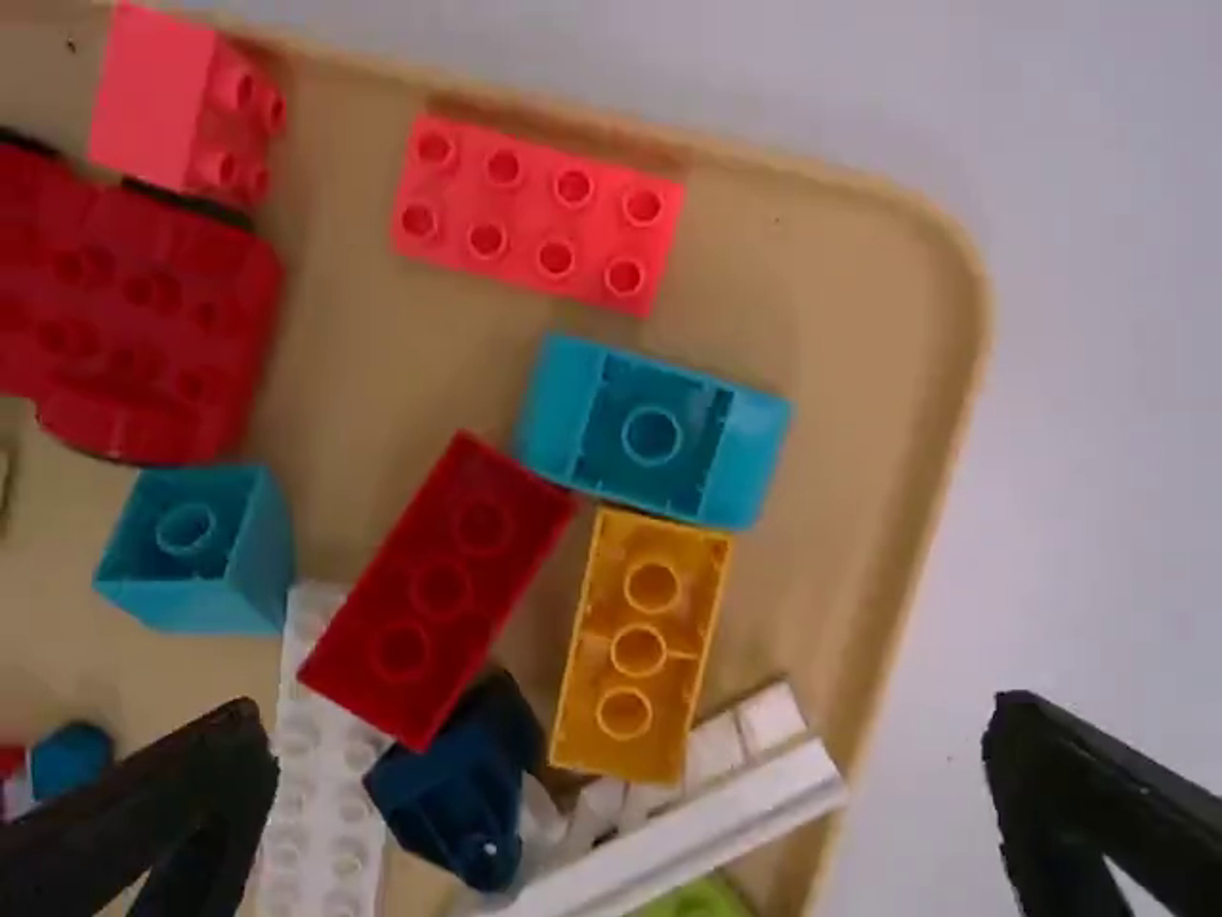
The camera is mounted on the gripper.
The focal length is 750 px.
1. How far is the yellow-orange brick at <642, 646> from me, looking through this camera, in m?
It's roughly 0.179 m from the lens.
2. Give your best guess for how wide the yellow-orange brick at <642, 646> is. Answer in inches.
1.3 in
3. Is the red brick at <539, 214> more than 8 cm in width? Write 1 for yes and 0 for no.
0
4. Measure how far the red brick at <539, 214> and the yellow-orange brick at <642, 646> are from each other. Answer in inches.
They're about 4.1 in apart.
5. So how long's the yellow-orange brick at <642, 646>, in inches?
About 2.5 in.
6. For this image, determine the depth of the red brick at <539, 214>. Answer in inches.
6.8 in from the camera.
